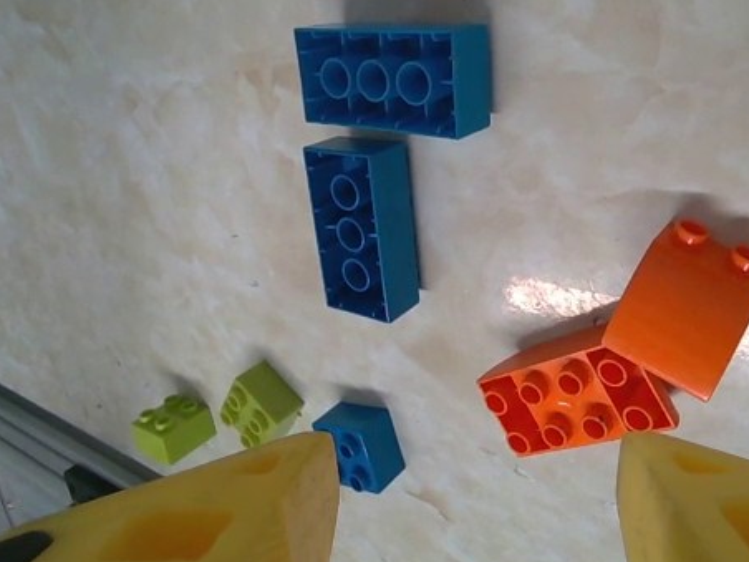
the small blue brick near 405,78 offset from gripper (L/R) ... 2.1 centimeters to the left.
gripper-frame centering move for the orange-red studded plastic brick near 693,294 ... 5.8 centimeters to the right / 2.1 centimeters down.
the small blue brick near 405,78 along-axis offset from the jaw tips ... 13.0 centimeters.
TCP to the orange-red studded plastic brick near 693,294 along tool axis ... 7.7 centimeters.
